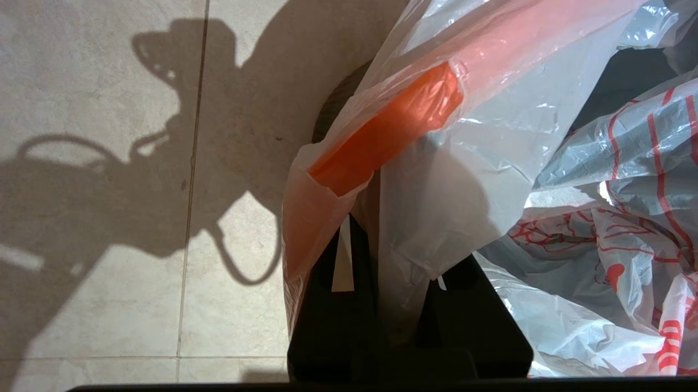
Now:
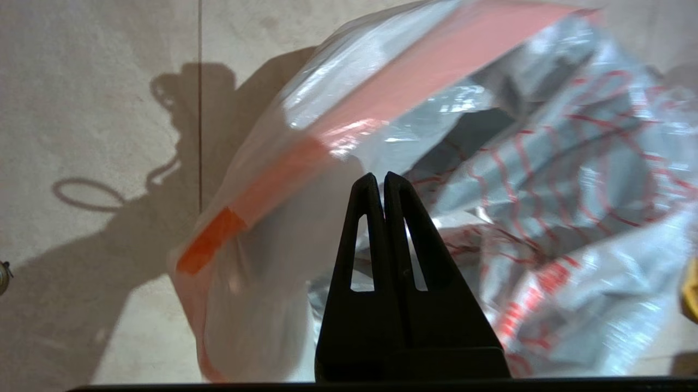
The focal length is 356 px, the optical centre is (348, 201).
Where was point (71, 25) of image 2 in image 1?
out of view
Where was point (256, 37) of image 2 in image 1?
out of view
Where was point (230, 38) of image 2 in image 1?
out of view
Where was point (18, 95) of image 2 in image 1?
out of view
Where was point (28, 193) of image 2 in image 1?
out of view
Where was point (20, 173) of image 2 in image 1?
out of view
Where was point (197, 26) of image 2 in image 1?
out of view
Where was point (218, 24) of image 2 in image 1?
out of view
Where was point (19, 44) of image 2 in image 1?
out of view
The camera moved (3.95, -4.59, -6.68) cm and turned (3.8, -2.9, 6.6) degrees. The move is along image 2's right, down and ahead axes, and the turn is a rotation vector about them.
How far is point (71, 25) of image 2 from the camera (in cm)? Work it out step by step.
In image 1: out of view, so can't triangulate
Depth ~ 36.0 cm
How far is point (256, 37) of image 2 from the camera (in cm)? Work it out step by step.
In image 1: out of view, so can't triangulate
Depth ~ 40.2 cm
